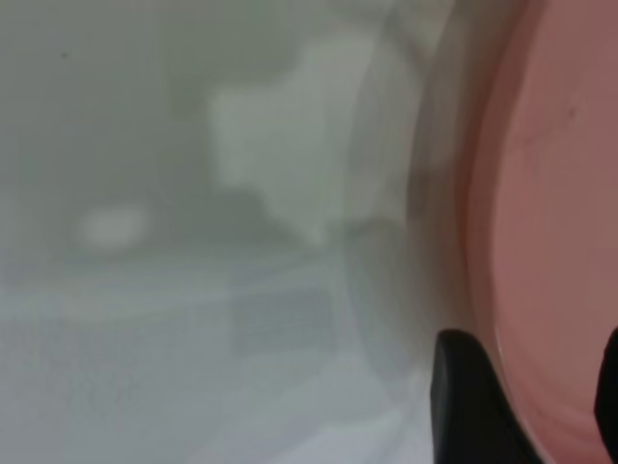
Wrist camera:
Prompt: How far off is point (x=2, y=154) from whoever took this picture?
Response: About 4.7 inches.

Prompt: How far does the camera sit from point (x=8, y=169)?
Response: About 4.7 inches.

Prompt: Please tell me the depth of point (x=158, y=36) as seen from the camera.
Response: About 5.0 inches.

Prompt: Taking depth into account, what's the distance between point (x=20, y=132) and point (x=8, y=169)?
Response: About 0.3 inches.

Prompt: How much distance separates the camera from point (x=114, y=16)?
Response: About 4.8 inches.

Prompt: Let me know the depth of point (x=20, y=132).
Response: About 4.7 inches.

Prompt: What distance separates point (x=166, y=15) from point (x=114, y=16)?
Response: About 0.4 inches.

